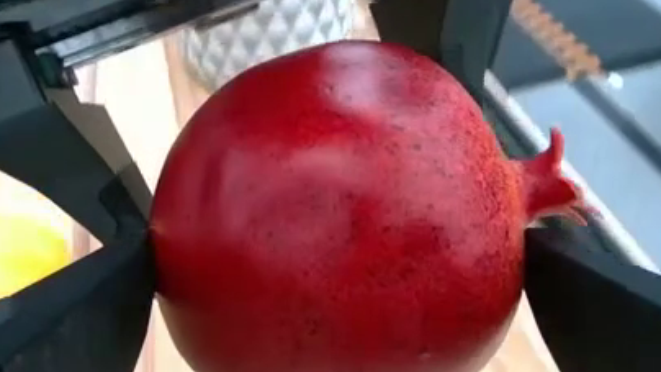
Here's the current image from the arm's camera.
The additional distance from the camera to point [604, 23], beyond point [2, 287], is 163 centimeters.
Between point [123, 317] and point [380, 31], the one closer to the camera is point [123, 317].
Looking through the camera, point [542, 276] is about 10 centimeters away.
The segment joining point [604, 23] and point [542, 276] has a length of 202 centimeters.
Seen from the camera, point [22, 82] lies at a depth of 10 centimeters.
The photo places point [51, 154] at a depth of 11 centimeters.
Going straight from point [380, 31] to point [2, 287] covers 17 centimeters.
